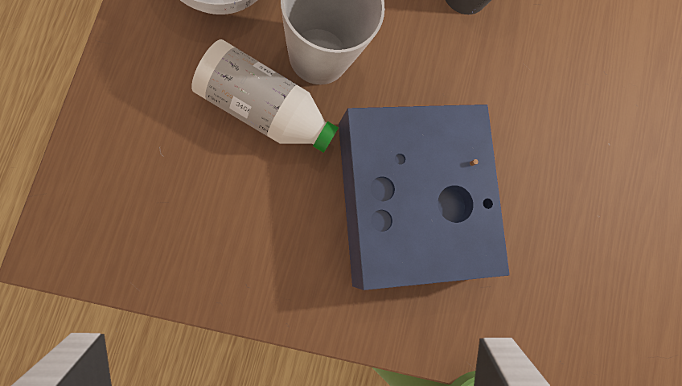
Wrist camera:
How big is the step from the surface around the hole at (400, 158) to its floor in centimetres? 0.4
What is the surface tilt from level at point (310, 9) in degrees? 83
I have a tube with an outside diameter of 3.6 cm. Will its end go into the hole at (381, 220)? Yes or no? no
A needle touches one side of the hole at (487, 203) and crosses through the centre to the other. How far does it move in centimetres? 1.1
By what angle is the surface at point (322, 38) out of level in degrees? 0
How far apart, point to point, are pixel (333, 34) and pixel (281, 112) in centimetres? 13.8
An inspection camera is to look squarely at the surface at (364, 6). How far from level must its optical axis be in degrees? 7
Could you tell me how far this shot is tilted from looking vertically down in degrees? 13
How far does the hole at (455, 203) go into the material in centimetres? 1.9
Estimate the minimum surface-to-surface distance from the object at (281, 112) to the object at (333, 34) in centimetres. 1.8
